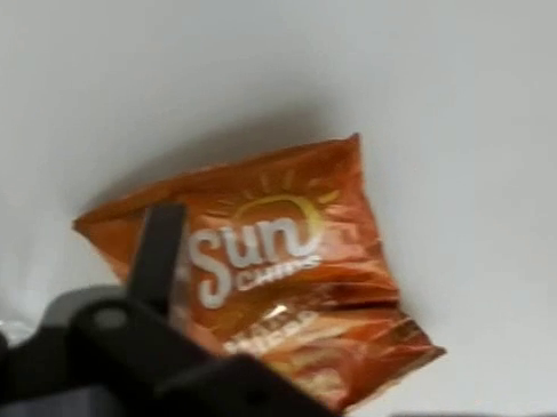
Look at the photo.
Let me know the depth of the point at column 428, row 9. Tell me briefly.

It's 0.368 m away.

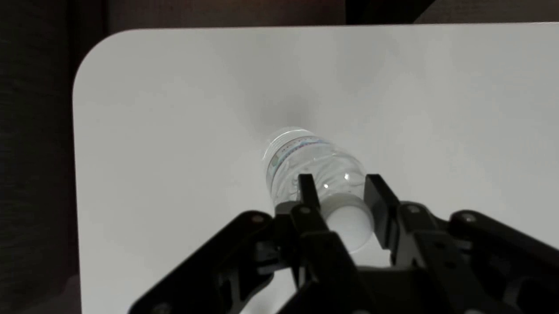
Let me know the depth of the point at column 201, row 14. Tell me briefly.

It's 1.125 m away.

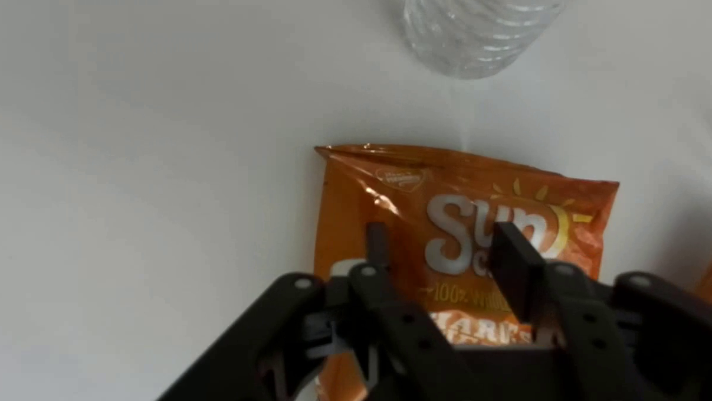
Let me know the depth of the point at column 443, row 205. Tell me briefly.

It's 0.179 m away.

